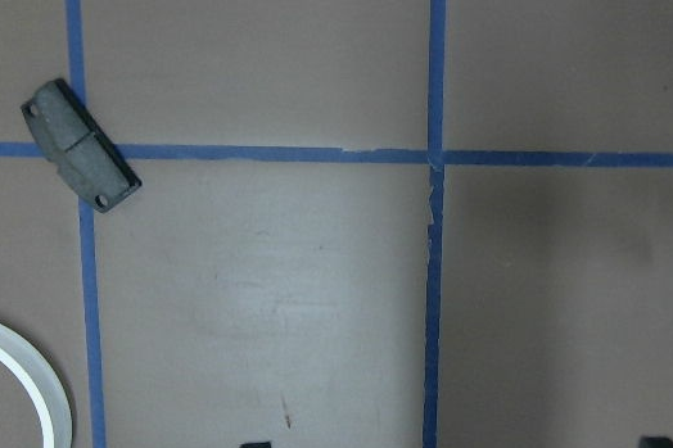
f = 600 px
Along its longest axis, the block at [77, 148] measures nine centimetres.
